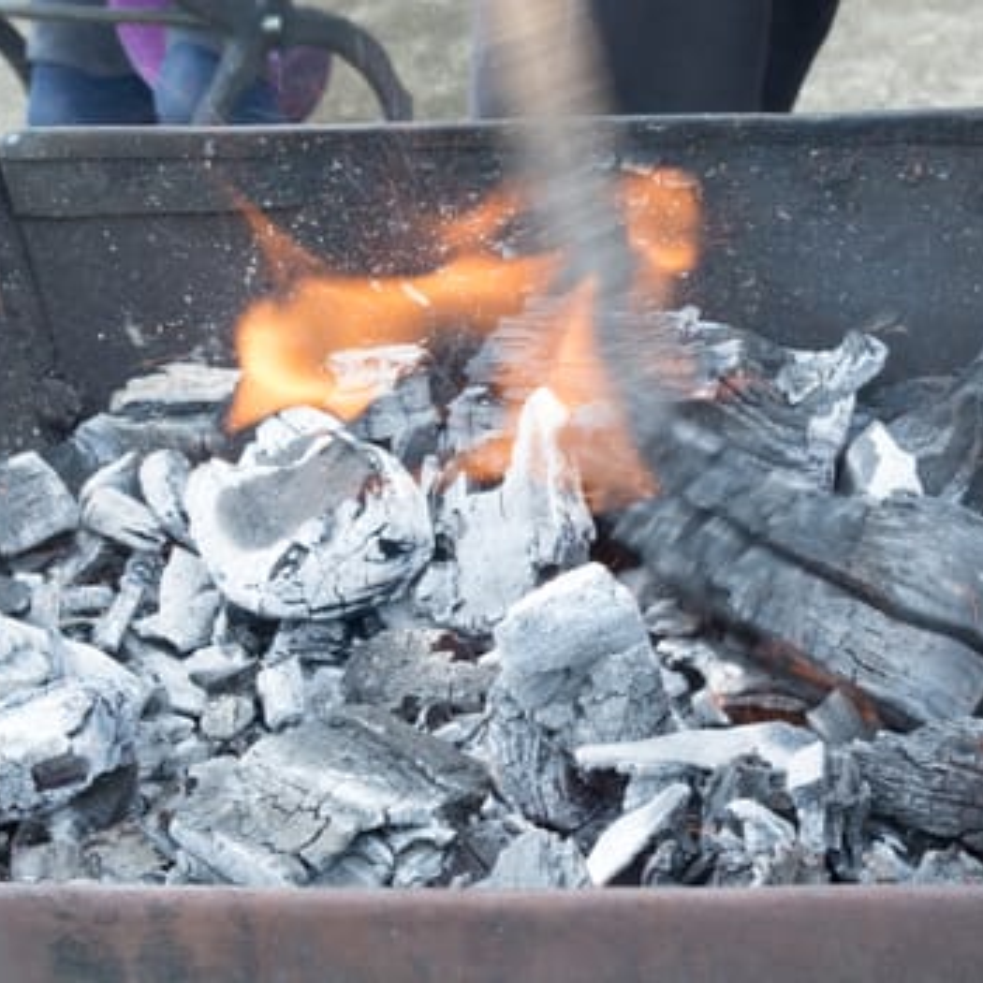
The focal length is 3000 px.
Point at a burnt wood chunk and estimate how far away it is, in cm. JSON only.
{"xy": [15, 504], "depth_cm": 87.9}
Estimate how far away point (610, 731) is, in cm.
78.3
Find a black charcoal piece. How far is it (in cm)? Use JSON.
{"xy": [307, 520], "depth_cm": 84.9}
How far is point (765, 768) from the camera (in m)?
0.759
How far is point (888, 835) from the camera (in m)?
0.753
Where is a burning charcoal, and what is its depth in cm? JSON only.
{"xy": [318, 796], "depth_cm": 76.5}
